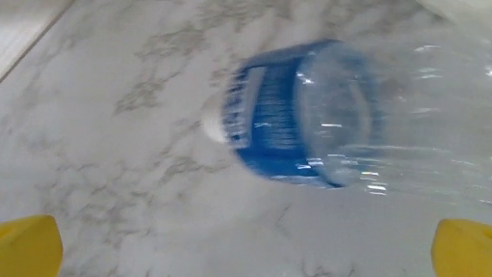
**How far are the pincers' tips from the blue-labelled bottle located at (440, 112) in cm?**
12.3 centimetres

